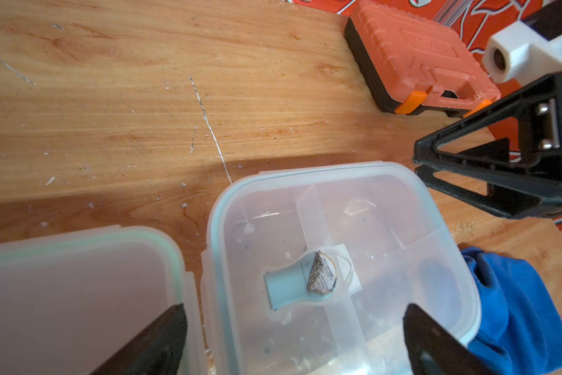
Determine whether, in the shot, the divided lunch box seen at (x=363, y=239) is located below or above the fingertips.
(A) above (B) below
(A) above

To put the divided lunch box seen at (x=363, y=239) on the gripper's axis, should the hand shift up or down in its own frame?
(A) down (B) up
(A) down

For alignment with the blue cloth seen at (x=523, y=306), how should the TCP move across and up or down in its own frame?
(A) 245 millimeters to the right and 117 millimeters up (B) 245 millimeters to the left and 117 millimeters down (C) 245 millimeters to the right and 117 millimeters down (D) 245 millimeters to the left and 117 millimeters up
(C) 245 millimeters to the right and 117 millimeters down

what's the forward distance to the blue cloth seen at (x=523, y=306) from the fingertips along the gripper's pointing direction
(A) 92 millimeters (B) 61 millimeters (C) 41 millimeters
(A) 92 millimeters

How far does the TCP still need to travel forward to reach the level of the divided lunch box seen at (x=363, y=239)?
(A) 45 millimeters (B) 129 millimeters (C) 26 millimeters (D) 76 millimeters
(B) 129 millimeters

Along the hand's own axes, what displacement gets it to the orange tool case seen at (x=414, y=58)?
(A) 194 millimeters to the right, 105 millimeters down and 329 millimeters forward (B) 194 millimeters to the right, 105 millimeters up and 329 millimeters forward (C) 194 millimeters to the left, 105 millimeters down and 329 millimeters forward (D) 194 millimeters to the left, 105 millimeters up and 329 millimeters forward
(B) 194 millimeters to the right, 105 millimeters up and 329 millimeters forward

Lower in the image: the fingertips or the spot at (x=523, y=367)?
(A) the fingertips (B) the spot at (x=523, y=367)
(B) the spot at (x=523, y=367)

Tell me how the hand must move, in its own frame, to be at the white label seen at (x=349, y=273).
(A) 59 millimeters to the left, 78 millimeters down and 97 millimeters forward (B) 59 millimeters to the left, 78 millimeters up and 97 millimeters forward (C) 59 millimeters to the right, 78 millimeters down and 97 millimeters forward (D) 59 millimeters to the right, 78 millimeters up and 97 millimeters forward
(C) 59 millimeters to the right, 78 millimeters down and 97 millimeters forward

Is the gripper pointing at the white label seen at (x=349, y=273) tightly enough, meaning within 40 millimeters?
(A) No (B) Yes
(A) No

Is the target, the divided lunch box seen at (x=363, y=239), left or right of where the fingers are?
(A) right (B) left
(A) right

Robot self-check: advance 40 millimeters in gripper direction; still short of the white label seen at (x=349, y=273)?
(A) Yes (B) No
(A) Yes

